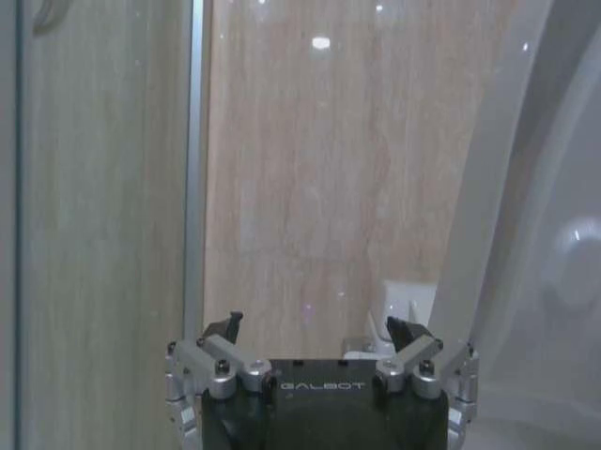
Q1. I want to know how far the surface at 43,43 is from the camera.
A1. 699 mm

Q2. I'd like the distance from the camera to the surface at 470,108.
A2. 655 mm

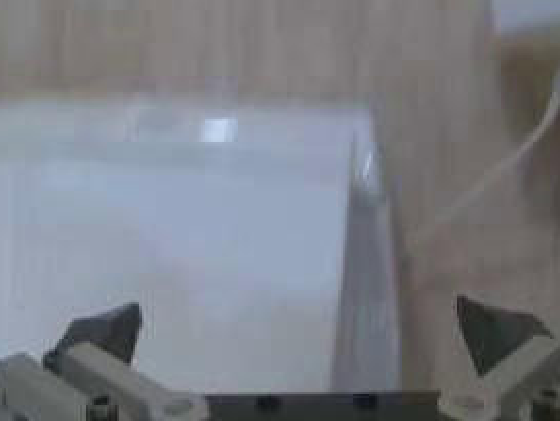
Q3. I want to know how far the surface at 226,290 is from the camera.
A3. 481 mm

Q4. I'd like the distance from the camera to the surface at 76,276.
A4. 494 mm

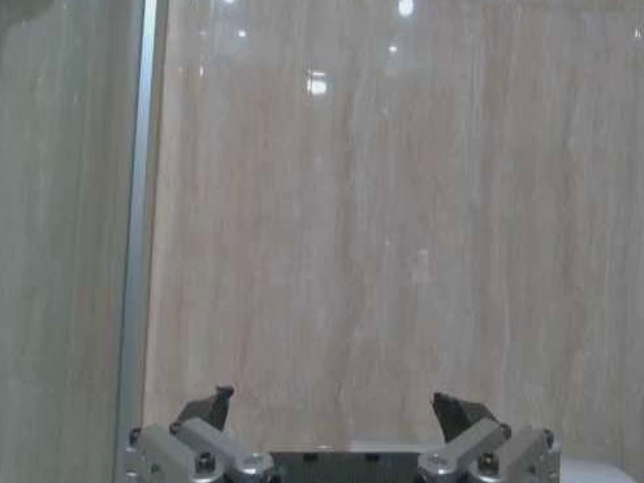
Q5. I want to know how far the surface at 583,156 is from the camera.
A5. 778 mm

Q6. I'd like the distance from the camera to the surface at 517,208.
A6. 784 mm

